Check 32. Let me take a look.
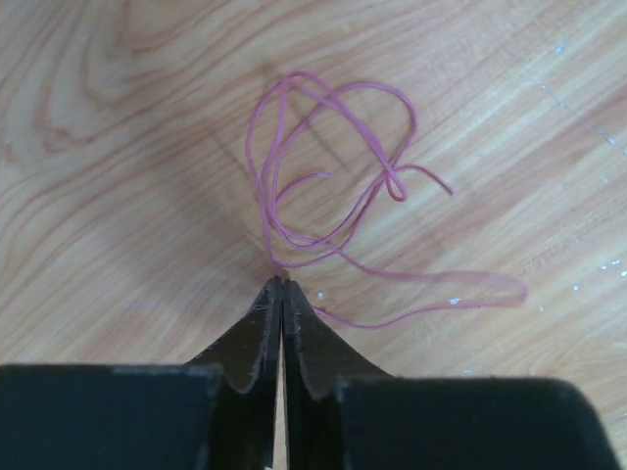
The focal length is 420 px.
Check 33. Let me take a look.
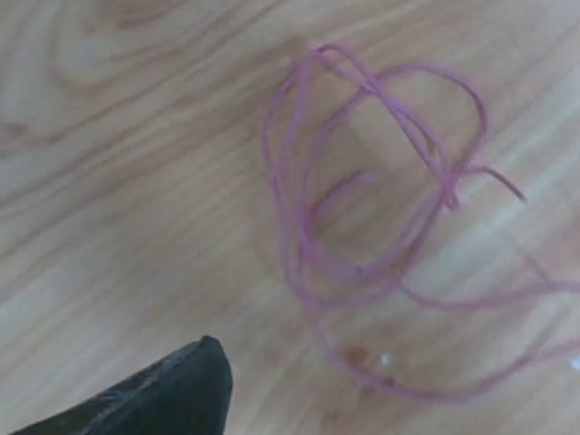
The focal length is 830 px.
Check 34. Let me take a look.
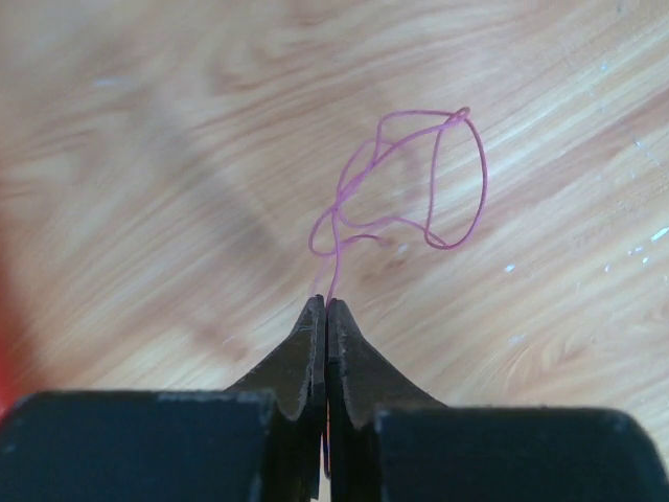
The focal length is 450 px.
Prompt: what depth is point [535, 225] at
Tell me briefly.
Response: 7.9 inches, roughly.

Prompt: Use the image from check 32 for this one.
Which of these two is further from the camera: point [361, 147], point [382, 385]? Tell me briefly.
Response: Point [361, 147] sits farther back.

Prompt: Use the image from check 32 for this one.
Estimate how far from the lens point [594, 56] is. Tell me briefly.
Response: Roughly 5.0 inches.

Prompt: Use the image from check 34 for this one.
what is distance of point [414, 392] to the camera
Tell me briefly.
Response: I'd estimate 3.1 inches.

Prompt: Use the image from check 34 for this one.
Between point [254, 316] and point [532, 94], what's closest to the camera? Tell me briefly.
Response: Point [532, 94], I think.

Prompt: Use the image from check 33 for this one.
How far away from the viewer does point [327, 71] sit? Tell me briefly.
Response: I'd say 7.4 inches.

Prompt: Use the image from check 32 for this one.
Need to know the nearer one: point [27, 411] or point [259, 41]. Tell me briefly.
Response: It's point [27, 411].

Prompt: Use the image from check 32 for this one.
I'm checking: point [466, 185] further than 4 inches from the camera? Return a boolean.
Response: True

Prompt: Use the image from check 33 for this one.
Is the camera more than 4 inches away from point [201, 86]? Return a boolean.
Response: True

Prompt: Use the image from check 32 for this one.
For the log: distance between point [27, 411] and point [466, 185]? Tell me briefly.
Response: ~5.3 inches

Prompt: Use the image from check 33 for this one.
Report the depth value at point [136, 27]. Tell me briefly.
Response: The camera is 7.4 inches from point [136, 27].

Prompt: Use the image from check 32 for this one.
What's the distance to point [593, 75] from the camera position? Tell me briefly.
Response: Estimated at 5.1 inches.

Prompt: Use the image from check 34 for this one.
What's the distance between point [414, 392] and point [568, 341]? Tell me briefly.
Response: That's roughly 7.2 inches.

